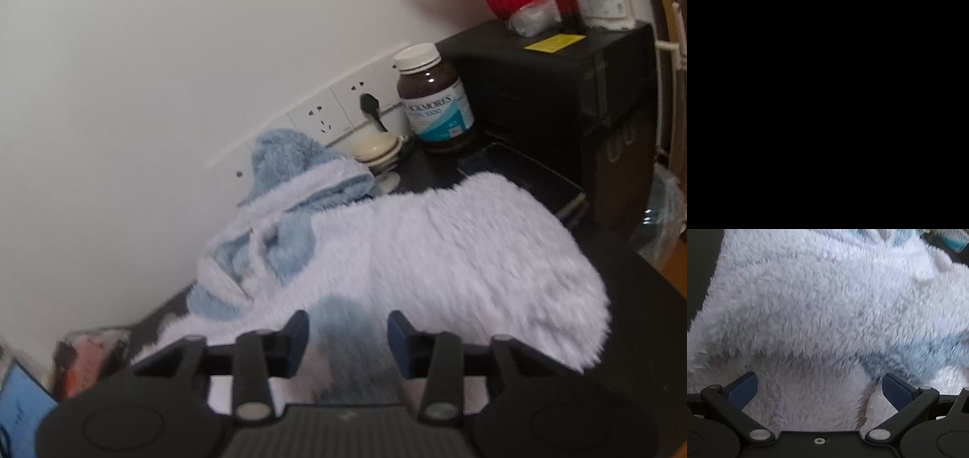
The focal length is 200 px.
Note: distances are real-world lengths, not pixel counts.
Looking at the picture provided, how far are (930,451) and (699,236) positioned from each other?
352 mm

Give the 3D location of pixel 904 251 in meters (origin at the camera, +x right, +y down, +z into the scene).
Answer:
(0.156, -0.181, 0.359)

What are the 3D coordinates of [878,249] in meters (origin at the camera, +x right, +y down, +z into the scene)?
(0.087, -0.159, 0.315)

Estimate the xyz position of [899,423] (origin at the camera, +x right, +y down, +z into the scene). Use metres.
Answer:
(0.027, 0.030, 0.069)

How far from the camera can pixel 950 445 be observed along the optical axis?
0.168 ft

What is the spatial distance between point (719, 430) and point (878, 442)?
53 mm

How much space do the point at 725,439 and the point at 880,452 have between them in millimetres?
49

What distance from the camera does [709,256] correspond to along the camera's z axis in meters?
0.226

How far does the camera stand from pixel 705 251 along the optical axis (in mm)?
228

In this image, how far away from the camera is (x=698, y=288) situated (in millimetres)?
202

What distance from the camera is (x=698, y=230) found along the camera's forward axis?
0.787 feet

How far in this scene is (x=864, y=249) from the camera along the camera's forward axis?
0.296 m

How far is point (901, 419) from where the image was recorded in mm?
71

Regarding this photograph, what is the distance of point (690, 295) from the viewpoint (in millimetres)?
195

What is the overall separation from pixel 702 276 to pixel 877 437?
10.04 inches

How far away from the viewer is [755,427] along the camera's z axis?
64 millimetres

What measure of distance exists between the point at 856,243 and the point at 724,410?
29.8cm
